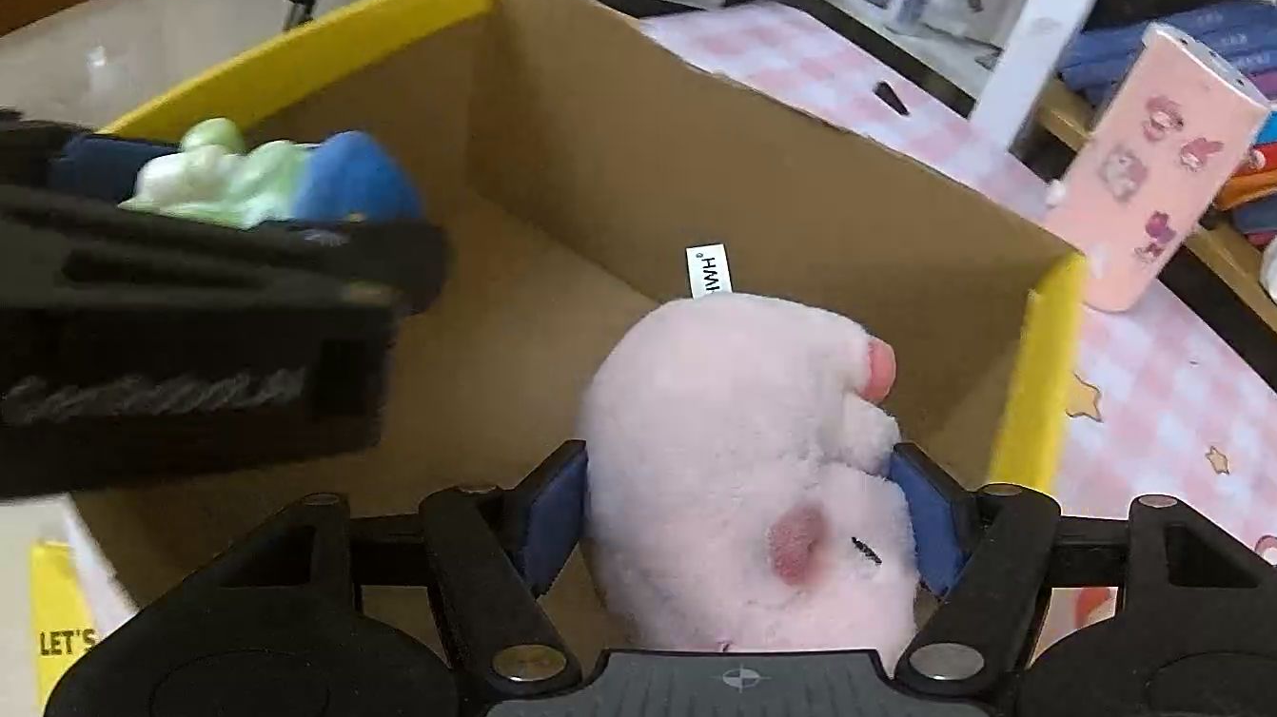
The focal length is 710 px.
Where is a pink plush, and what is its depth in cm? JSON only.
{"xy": [753, 474], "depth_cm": 10.8}
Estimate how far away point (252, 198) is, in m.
0.115
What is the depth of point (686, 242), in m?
0.273
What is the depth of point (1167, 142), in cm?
32.6
